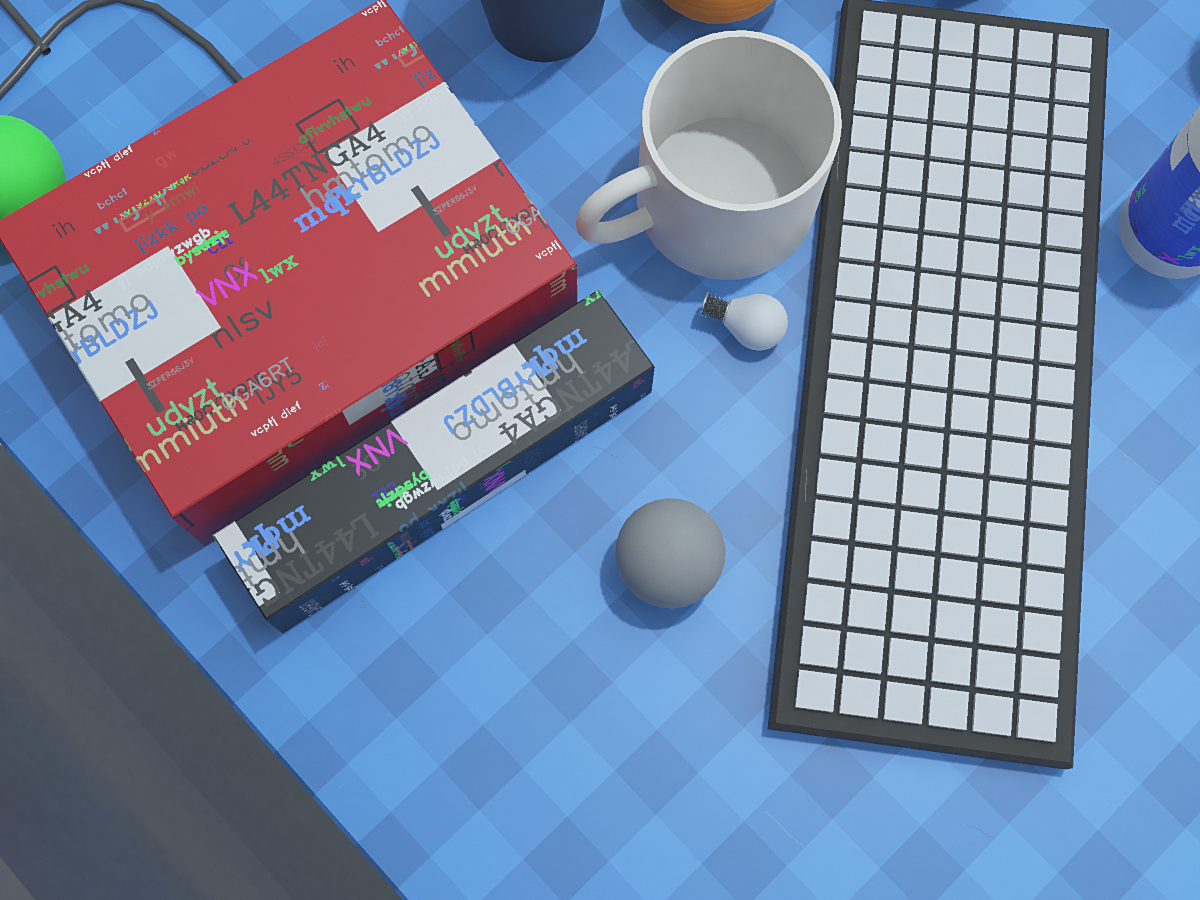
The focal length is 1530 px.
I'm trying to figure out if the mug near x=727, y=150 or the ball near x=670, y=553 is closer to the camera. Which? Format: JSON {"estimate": "ball"}
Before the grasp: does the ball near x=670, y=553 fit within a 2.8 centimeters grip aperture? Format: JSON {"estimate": false}
